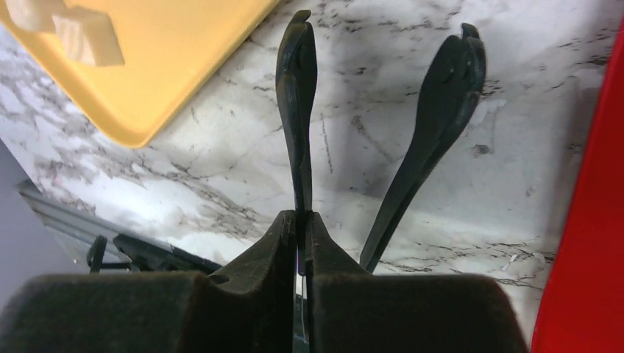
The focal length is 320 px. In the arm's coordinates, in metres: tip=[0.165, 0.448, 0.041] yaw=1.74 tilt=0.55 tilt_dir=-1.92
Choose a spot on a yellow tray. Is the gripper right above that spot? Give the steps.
Yellow tray: at (178, 36)
Going straight down, the gripper lands at: (327, 188)
Error right in the image ≈ -0.077 m
Error up in the image ≈ 0.071 m
Image right, in the arm's axes = (cos(yaw), sin(yaw)) = (cos(1.74), sin(1.74)) = (-0.168, 0.986)
Image up, in the arm's axes = (-sin(yaw), cos(yaw)) = (-0.986, -0.168)
Move = error right × image right + error up × image up = -0.077 × (-0.168, 0.986) + 0.071 × (-0.986, -0.168) = (-0.057, -0.088) m
Goal = tip + move = (0.165, 0.448) + (-0.057, -0.088) = (0.108, 0.360) m
Length of the move = √((-0.057)² + (-0.088)²) = 0.105 m
Lined up (within 0.02 m)? 0.105 ≥ 0.02, so no
